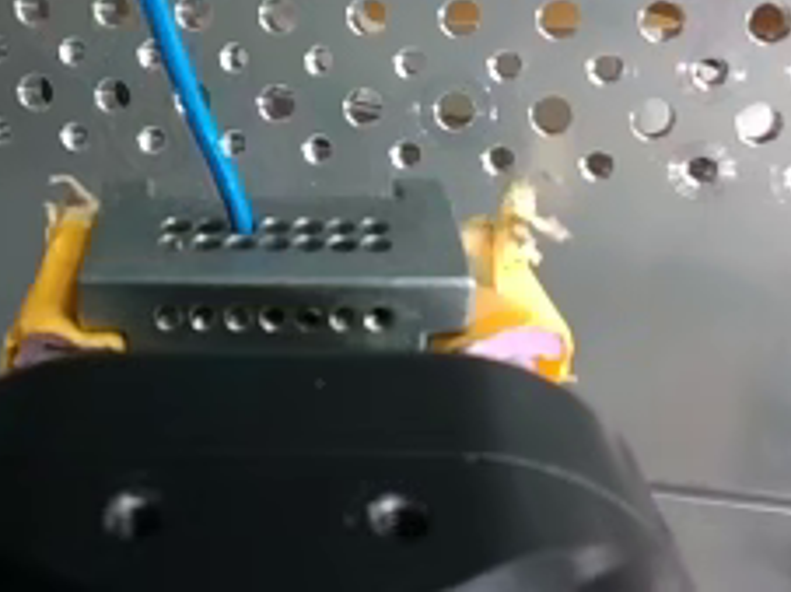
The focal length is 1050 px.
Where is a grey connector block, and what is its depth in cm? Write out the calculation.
Location: (348, 278)
Edge pixels: (85, 266), (467, 266)
Apparent size = 467 - 85 = 382 px
True size ≈ 4.3 cm
Depth = focal length · true size / apparent size = 1050 · 4.3 / 382 = 11.8 cm
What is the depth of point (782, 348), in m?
0.218
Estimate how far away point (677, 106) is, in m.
0.215
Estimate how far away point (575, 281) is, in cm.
22.7
